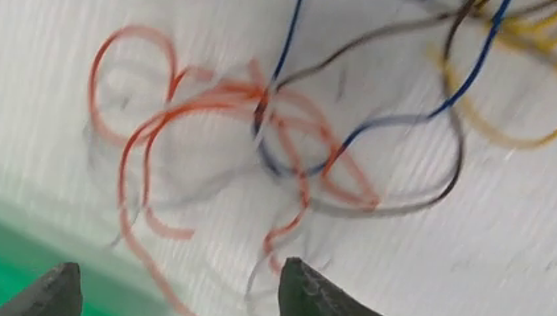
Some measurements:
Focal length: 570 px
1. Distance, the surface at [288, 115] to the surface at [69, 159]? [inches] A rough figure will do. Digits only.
4
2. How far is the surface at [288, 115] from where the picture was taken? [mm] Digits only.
231
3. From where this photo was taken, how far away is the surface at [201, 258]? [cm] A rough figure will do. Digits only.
25
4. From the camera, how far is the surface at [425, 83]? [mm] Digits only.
223
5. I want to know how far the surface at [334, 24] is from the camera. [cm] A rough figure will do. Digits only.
22
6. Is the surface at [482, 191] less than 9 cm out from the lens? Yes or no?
No
